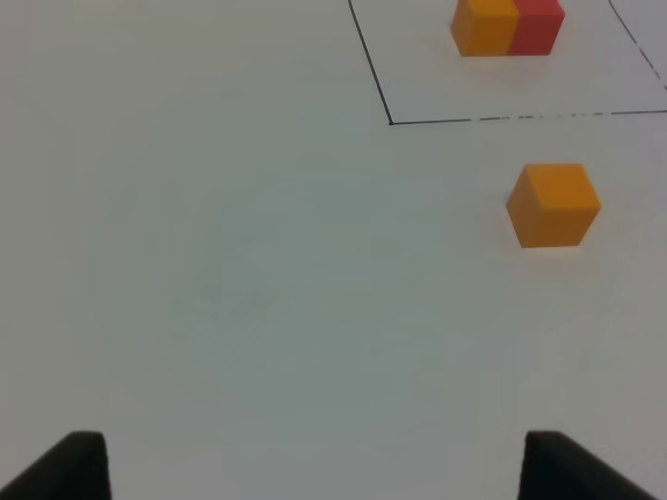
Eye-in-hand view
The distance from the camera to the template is 23 inches.
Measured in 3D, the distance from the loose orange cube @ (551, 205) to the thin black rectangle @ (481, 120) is 5 inches.
